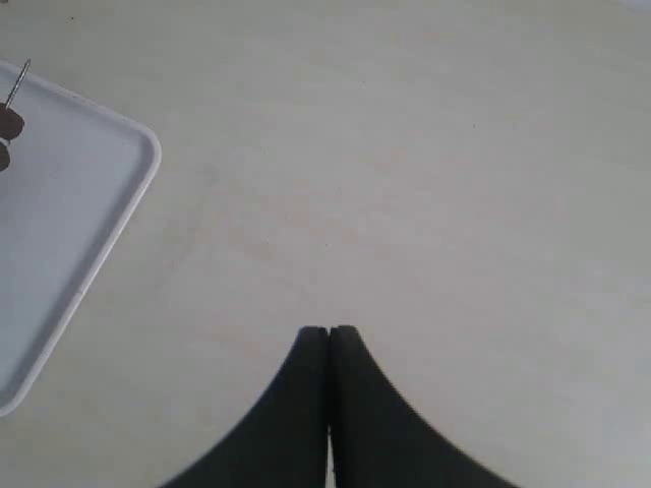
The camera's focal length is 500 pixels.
**Question:** Compute the depth of pixel (484, 49) in camera coordinates. Answer in metres. Tell me briefly.
**Answer:** Around 0.468 m.

**Question:** Can you tell me whether pixel (17, 302) or pixel (517, 35) is closer to the camera? Answer in a sentence.
**Answer:** I'd say pixel (17, 302).

**Question:** Estimate the camera's range to pixel (89, 191). Answer in metres. Tell me briefly.
**Answer:** About 0.425 m.

**Question:** what is distance of pixel (477, 291) to the camera
Answer in metres. Tell me briefly.
**Answer:** 0.417 m, roughly.

**Question:** How far is pixel (433, 230) from me, looking through this camera in metres? Tell me briefly.
**Answer:** Close to 0.428 m.

